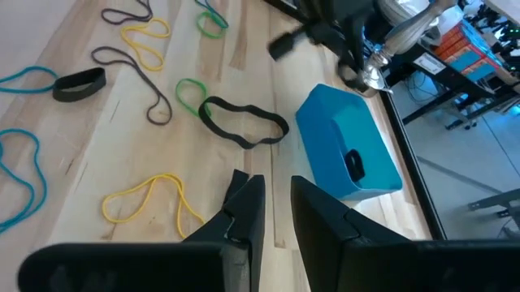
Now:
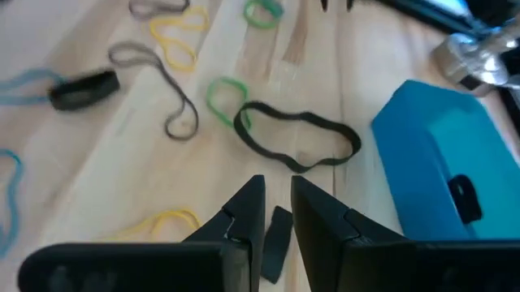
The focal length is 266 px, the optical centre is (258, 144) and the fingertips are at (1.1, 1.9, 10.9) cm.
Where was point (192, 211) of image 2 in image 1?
[176, 176]
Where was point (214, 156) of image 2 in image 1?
[185, 136]
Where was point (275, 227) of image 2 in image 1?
[235, 183]
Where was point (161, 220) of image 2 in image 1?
[154, 182]
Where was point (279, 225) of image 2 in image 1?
[237, 182]
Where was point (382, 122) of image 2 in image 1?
[302, 113]
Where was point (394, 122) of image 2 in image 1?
[310, 113]
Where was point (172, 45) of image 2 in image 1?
[143, 49]
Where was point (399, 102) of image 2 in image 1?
[314, 100]
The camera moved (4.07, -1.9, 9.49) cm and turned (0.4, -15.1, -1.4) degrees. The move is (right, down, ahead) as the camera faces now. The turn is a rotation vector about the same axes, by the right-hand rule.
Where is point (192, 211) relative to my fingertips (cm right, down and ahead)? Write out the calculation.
Same point in image 1: (176, 176)
Lens distortion: small
With the camera's turn undone = (176, 176) rotated by (-0.4, 15.1, 1.4) degrees = (248, 175)
Parallax in x = 248 − 192 = 56 px
Pixels from centre = 248 − 258 = -10 px
Depth = (focal length × move right − pixels from centre × move ahead) / parallax = (266 × 4.07 − (-10) × 9.49) / 56 = (1082.62 − (-94.9)) / 56 = 1177.52 / 56 = 21.0 cm
Right of the camera = (x − centre x) × depth / focal length = (192 − 258) × 21.0 / 266 = -5.2 cm
Down from the camera = (y − centre y) × depth / focal length = (211 − 144) × 21.0 / 266 = 5.3 cm
Offset = (right, down, depth) − fingertips = (-5.2, 5.3, 21.0) − (1.1, 1.9, 10.9) = (-6.3, 3.4, 10.1) cm
Between the fingers? no
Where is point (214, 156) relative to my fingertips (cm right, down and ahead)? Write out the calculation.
Same point in image 1: (185, 136)
Lens distortion: small
With the camera's turn undone = (185, 136) rotated by (-0.4, 15.1, 1.4) degrees = (257, 137)
Parallax in x = 257 − 214 = 43 px
Pixels from centre = 257 − 258 = -1 px
Depth = (focal length × move right − pixels from centre × move ahead) / parallax = (266 × 4.07 − (-1) × 9.49) / 43 = (1082.62 − (-9.49)) / 43 = 1092.11 / 43 = 25.4 cm
Right of the camera = (x − centre x) × depth / focal length = (214 − 258) × 25.4 / 266 = -4.2 cm
Down from the camera = (y − centre y) × depth / focal length = (156 − 144) × 25.4 / 266 = 1.1 cm
Offset = (right, down, depth) − fingertips = (-4.2, 1.1, 25.4) − (1.1, 1.9, 10.9) = (-5.3, -0.8, 14.5) cm
Between the fingers? no
